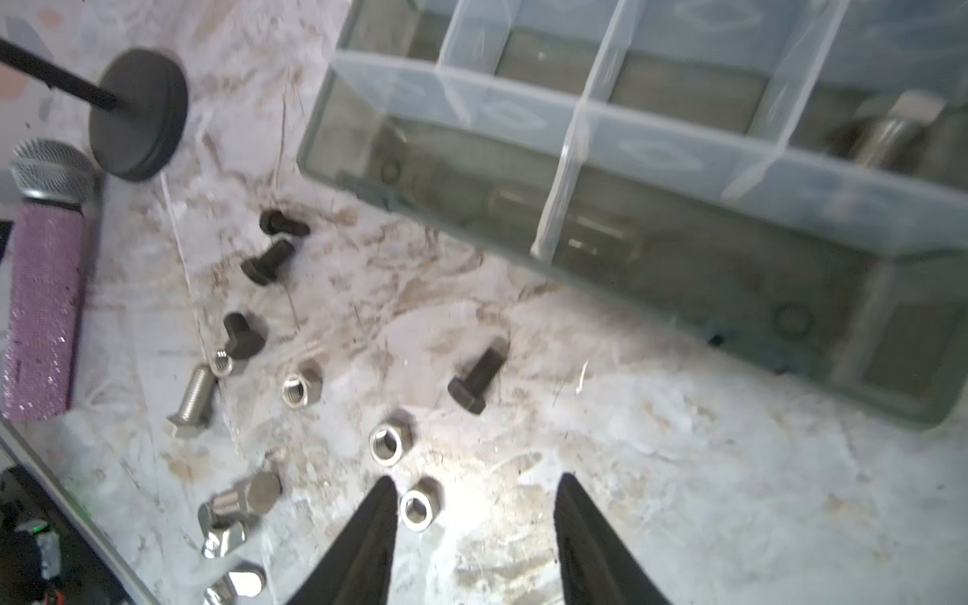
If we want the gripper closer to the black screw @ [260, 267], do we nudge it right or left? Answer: Left
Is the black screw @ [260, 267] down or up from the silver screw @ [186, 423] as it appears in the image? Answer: Up
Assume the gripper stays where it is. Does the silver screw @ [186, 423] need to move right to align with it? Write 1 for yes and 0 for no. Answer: 1
